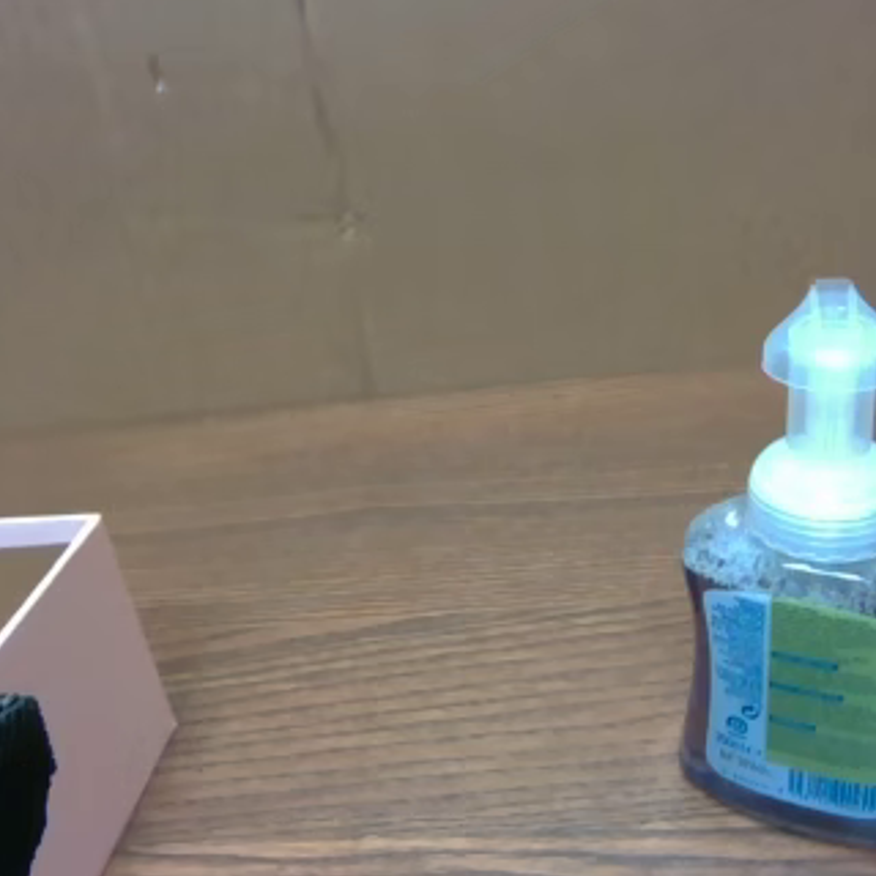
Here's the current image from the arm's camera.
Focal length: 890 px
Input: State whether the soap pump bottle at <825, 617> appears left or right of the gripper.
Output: Right.
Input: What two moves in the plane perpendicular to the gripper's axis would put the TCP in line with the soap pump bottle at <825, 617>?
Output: Right: 0.10 m / down: 0.08 m.
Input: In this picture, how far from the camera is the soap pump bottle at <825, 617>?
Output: 0.24 m.
